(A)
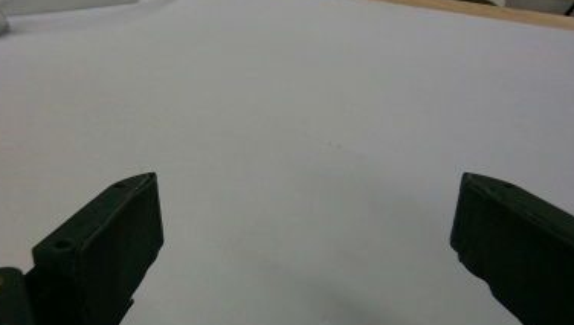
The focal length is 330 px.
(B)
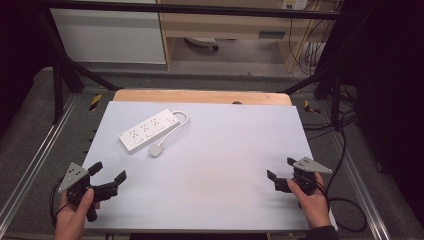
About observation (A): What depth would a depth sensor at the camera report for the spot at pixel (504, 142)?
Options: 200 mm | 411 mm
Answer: 200 mm
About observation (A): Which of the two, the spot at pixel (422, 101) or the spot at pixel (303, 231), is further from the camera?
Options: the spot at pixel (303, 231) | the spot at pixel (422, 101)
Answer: the spot at pixel (422, 101)
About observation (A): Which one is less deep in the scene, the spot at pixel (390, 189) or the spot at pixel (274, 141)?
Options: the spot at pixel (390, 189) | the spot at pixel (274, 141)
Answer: the spot at pixel (390, 189)
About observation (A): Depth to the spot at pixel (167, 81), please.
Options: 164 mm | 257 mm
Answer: 257 mm
